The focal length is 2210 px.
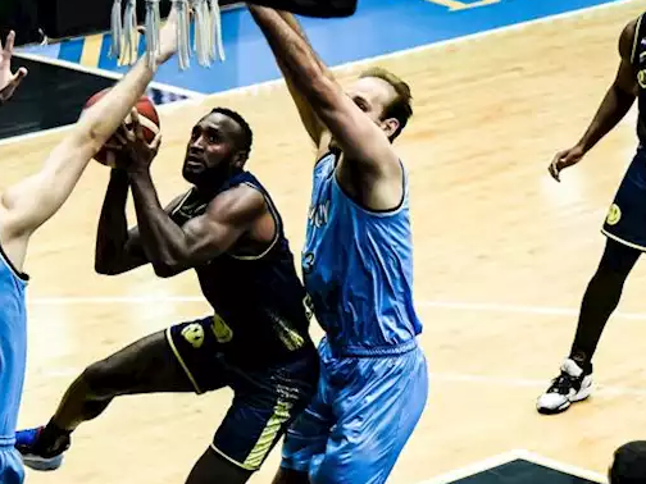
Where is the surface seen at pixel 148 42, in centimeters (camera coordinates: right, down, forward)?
(-57, -65, 726)

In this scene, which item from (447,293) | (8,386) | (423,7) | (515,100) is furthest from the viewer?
(423,7)

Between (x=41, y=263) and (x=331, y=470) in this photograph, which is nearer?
(x=331, y=470)

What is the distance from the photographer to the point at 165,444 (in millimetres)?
8761

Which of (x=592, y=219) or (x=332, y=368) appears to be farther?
(x=592, y=219)

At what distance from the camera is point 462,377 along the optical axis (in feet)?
30.9

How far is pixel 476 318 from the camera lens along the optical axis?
1007cm

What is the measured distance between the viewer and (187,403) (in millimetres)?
9227

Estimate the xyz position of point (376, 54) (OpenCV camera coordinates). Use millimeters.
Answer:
(351, -1241, 14678)

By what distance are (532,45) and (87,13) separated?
3.16 meters

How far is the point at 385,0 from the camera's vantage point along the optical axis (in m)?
16.3

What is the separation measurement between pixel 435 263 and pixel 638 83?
212cm

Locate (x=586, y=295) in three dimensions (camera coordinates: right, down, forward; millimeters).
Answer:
(1072, 217, 9027)

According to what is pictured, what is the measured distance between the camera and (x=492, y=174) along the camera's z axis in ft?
39.8

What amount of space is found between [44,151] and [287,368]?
6311 mm

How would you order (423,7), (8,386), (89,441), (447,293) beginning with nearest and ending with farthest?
1. (8,386)
2. (89,441)
3. (447,293)
4. (423,7)

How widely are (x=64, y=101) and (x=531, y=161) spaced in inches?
123

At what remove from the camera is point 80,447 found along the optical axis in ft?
28.7

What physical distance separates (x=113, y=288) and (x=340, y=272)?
165 inches

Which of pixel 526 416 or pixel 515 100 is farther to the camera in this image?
pixel 515 100

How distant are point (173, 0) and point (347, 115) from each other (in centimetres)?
143

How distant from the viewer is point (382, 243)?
636 centimetres

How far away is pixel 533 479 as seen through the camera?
8.29 metres
